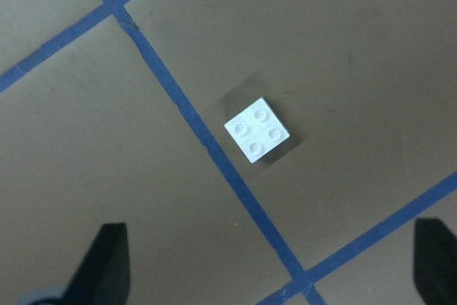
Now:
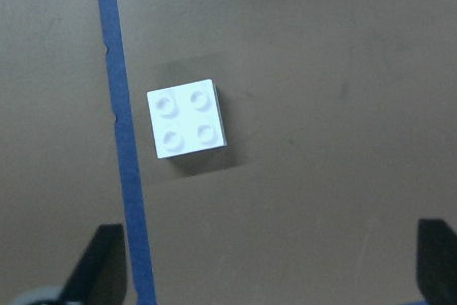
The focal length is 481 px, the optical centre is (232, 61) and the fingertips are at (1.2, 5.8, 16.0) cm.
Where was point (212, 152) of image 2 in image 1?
[284, 143]
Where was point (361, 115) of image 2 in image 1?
[368, 71]
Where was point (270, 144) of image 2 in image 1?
[317, 118]
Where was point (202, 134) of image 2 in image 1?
[273, 136]
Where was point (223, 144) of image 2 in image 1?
[289, 135]
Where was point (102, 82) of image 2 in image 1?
[185, 128]
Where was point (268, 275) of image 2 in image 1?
[352, 199]
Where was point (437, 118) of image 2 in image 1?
[420, 51]
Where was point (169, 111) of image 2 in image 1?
[244, 131]
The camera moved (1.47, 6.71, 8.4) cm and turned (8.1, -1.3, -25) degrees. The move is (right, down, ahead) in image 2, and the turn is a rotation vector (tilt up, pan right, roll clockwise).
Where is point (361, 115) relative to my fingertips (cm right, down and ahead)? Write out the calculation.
Match in image 1: (368, 71)
Lens distortion: small
Without the rotation = (368, 71) rotated by (-8.1, 1.3, 25) degrees = (350, 199)
Shift in y = 199 − 115 = 84 px
Pixels from centre = 199 − 61 = 138 px
Depth = (focal length × move down − pixels from centre × move ahead) / shift = (481 × 6.71 − 138 × 8.4) / 84 = (3227.51 − 1159.2) / 84 = 2068.31 / 84 = 24.6 cm
Right of the camera = (x − centre x) × depth / focal length = (361 − 232) × 24.6 / 481 = 6.6 cm
Down from the camera = (y − centre y) × depth / focal length = (115 − 61) × 24.6 / 481 = 2.8 cm
From the fingertips = (right, down, depth) − fingertips = (6.6, 2.8, 24.6) − (1.2, 5.8, 16.0) = (5.4, -3.0, 8.6) cm
Between the fingers? no
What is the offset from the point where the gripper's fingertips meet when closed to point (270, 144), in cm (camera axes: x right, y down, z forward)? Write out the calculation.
Match in image 1: (317, 118)
Lens distortion: small
Without the rotation = (317, 118) rotated by (-8.1, 1.3, 25) degrees = (283, 221)
Shift in y = 221 − 144 = 77 px
Pixels from centre = 221 − 61 = 160 px
Depth = (focal length × move down − pixels from centre × move ahead) / shift = (481 × 6.71 − 160 × 8.4) / 77 = (3227.51 − 1344) / 77 = 1883.51 / 77 = 24.5 cm
Right of the camera = (x − centre x) × depth / focal length = (270 − 232) × 24.5 / 481 = 1.9 cm
Down from the camera = (y − centre y) × depth / focal length = (144 − 61) × 24.5 / 481 = 4.2 cm
From the fingertips = (right, down, depth) − fingertips = (1.9, 4.2, 24.5) − (1.2, 5.8, 16.0) = (0.7, -1.6, 8.5) cm
Between the fingers? no
